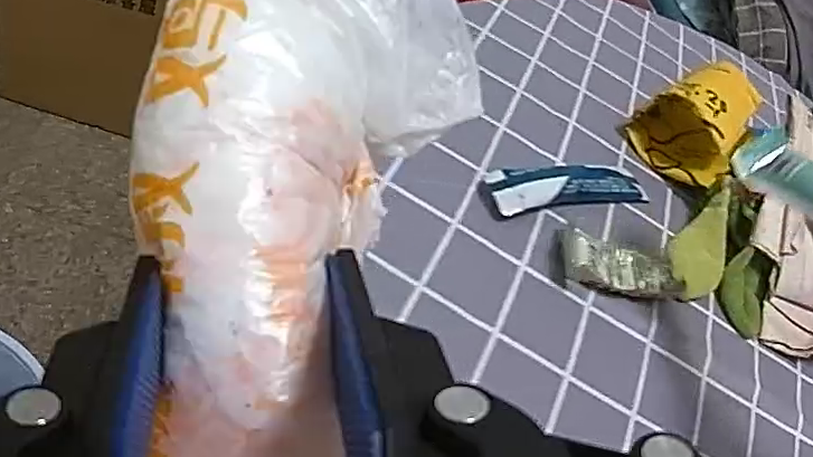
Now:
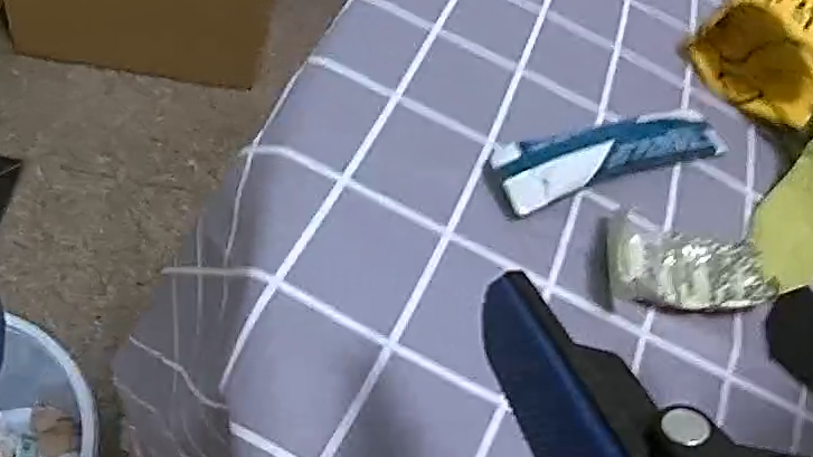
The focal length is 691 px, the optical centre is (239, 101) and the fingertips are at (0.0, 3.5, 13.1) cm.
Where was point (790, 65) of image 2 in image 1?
[703, 146]
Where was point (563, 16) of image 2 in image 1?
[533, 95]
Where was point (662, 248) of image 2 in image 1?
[601, 250]
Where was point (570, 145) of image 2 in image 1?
[539, 175]
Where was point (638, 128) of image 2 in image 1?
[586, 171]
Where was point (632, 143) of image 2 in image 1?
[581, 180]
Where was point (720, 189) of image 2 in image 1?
[644, 223]
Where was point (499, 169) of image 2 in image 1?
[489, 185]
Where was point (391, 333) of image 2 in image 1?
[420, 279]
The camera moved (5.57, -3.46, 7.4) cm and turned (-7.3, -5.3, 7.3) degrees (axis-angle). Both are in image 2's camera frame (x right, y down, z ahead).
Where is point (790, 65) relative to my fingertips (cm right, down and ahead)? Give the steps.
Match in image 1: (703, 146)
Lens distortion: noticeable, but triangulation still works here
Without the rotation = (703, 146) rotated by (7.3, 5.3, -7.3) degrees = (801, -10)
Parallax in y = -10 − 65 = -75 px
Pixels from centre = -10 − 101 = -111 px
Depth = (focal length × move down − pixels from centre × move ahead) / parallax = (691 × (-3.46) − (-111) × 7.4) / (-75) = (-2390.86 − (-821.4)) / (-75) = -1569.46 / (-75) = 20.9 cm
Right of the camera ≈ 21.9 cm
Down from the camera ≈ -1.4 cm
Offset = (right, down, depth) − fingertips = (21.9, -1.4, 20.9) − (0.0, 3.5, 13.1) = (21.9, -4.9, 7.8) cm
Is that point where the fingertips would close? no
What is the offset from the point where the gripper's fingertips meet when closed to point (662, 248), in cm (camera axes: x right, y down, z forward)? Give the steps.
Match in image 1: (601, 250)
Lens distortion: noticeable, but triangulation still works here
Without the rotation = (601, 250) rotated by (7.3, 5.3, -7.3) degrees = (692, 113)
Parallax in y = 113 − 248 = -135 px
Pixels from centre = 113 − 101 = 12 px
Depth = (focal length × move down − pixels from centre × move ahead) / parallax = (691 × (-3.46) − 12 × 7.4) / (-135) = (-2390.86 − 88.8) / (-135) = -2479.66 / (-135) = 18.4 cm
Right of the camera ≈ 13.3 cm
Down from the camera ≈ 4.6 cm
Offset = (right, down, depth) − fingertips = (13.3, 4.6, 18.4) − (0.0, 3.5, 13.1) = (13.3, 1.1, 5.3) cm
Is that point where the fingertips would close? no
